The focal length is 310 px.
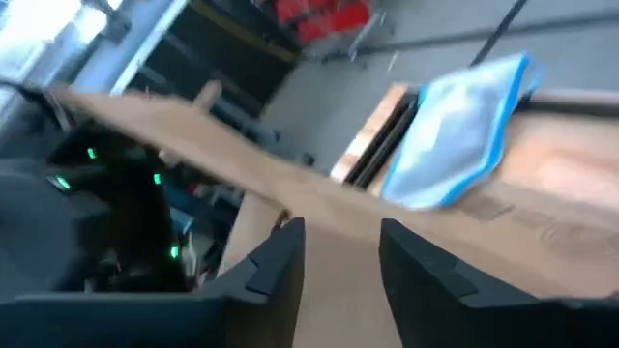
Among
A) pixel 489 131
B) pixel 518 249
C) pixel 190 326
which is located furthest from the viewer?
pixel 489 131

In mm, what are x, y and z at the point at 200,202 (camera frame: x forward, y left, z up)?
(2532, 888, -211)

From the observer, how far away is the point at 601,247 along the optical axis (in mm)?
351

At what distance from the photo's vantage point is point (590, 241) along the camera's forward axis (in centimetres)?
36.1

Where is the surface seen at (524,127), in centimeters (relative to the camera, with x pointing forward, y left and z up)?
(50.7, -34.9, 8.1)

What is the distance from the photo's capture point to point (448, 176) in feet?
1.83

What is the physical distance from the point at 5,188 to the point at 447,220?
52.7 centimetres

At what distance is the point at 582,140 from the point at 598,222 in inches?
4.99

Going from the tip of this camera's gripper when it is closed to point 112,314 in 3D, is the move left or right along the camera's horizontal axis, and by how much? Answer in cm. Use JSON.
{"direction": "left", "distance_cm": 3.3}

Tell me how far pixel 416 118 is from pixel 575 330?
701 mm

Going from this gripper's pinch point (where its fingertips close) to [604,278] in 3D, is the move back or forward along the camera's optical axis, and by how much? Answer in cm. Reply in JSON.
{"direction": "forward", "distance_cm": 22.7}

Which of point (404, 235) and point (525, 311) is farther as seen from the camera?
point (404, 235)

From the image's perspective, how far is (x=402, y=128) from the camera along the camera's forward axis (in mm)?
749

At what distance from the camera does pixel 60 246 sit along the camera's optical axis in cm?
14.2

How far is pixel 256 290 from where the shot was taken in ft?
0.19

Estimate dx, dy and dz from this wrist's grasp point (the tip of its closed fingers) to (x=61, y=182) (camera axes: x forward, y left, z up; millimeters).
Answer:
(35, 126, 16)

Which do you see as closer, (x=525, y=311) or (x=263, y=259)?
(x=525, y=311)

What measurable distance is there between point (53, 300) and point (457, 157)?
1.955 ft

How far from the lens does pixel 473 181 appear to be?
20.44 inches

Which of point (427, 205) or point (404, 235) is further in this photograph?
point (427, 205)

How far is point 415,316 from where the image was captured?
0.08 meters

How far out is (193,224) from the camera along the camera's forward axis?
2654mm

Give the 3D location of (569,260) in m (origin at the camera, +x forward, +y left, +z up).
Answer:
(0.366, -0.305, -0.099)

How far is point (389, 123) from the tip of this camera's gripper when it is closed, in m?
0.72

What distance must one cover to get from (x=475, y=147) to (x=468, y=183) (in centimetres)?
6.6

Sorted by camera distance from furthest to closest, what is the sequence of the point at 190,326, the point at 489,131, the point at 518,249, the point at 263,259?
the point at 489,131 → the point at 518,249 → the point at 263,259 → the point at 190,326

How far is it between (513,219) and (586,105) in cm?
19.7
